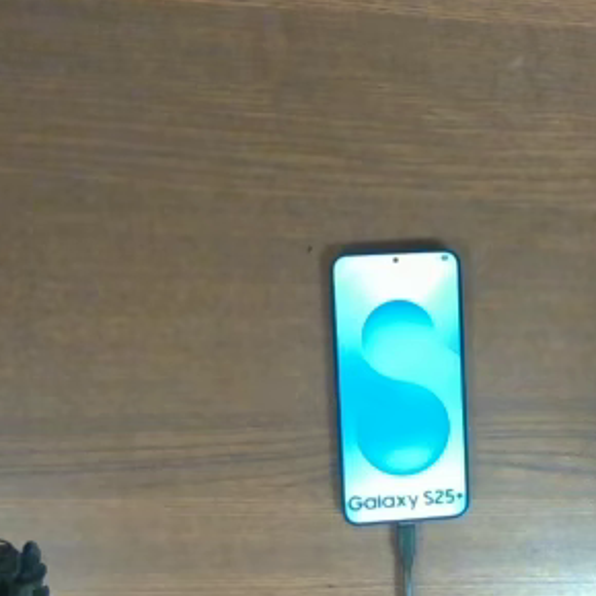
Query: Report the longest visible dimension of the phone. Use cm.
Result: 16
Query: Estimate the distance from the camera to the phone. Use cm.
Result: 39
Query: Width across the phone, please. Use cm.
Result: 7
